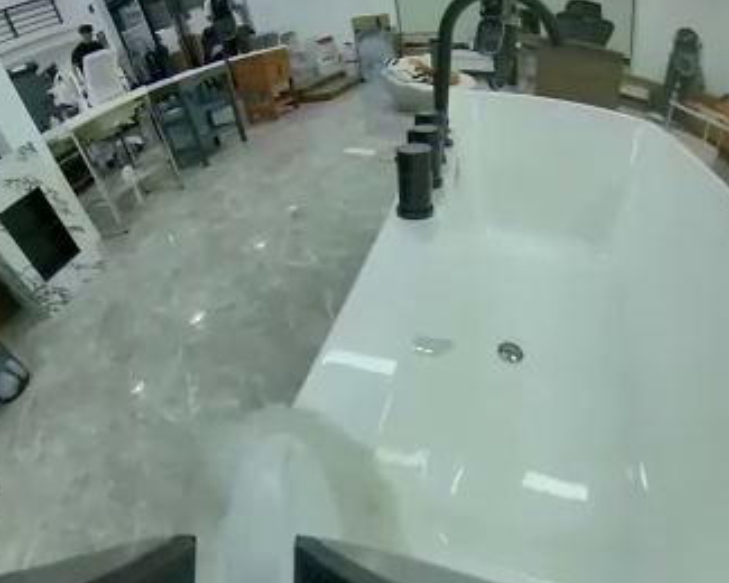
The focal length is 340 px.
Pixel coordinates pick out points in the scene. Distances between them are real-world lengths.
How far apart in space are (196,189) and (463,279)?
6.573 feet

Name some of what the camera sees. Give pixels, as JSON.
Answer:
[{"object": "bathtub", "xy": [617, 404]}, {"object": "black tap", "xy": [440, 63]}]

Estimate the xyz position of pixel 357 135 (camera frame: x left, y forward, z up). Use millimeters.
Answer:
(7, 2752, 1231)

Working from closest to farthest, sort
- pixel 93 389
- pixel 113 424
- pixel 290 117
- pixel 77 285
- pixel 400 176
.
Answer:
pixel 400 176, pixel 113 424, pixel 93 389, pixel 77 285, pixel 290 117

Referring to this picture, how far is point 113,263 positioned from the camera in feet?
5.160

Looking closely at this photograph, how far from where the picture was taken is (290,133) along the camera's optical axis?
3067 mm

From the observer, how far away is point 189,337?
3.528 ft

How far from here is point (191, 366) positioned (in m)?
0.966

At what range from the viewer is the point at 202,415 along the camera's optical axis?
2.707 feet

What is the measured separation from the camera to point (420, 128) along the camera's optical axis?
48.5 centimetres

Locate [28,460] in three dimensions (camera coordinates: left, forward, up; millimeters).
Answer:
(1072, 644, -516)

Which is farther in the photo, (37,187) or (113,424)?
(37,187)

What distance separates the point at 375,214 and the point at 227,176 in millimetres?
1320

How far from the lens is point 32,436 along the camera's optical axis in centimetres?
71.6

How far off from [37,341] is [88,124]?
1342 mm

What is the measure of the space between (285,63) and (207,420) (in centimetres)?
422.0

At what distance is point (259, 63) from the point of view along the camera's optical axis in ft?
10.970

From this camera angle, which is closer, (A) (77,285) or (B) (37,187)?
(B) (37,187)
